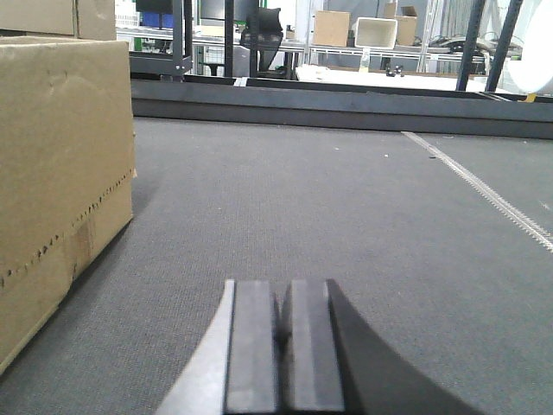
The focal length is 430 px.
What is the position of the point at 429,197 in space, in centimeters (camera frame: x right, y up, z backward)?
(22.2, -0.6, -62.4)

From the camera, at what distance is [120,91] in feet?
1.372

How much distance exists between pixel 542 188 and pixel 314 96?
472 mm

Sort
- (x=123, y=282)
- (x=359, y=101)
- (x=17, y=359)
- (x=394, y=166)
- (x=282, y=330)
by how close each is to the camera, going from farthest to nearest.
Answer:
(x=359, y=101)
(x=394, y=166)
(x=123, y=282)
(x=17, y=359)
(x=282, y=330)

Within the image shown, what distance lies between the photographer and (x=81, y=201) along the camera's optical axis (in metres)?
0.360

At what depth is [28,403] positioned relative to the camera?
26.2 centimetres

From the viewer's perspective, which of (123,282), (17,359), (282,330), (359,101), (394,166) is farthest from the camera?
(359,101)

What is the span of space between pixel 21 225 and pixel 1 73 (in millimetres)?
96

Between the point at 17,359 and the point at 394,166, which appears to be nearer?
the point at 17,359

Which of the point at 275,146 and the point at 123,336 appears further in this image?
the point at 275,146

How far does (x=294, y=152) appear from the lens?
781mm

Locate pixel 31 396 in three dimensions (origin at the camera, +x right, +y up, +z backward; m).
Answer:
(-0.153, -0.127, -0.267)

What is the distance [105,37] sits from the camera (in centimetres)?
100.5

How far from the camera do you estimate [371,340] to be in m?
0.086

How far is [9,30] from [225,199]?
2.236 ft

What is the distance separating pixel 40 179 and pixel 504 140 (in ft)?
3.094

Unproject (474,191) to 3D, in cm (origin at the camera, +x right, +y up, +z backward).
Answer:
(30.4, 0.3, -65.8)

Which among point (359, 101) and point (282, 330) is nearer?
point (282, 330)

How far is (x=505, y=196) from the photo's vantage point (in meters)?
0.647

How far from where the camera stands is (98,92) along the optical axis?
14.57 inches

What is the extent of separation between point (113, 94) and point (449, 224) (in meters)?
0.421

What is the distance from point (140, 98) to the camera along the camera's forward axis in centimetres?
91.7

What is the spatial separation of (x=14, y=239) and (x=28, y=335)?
7.7cm
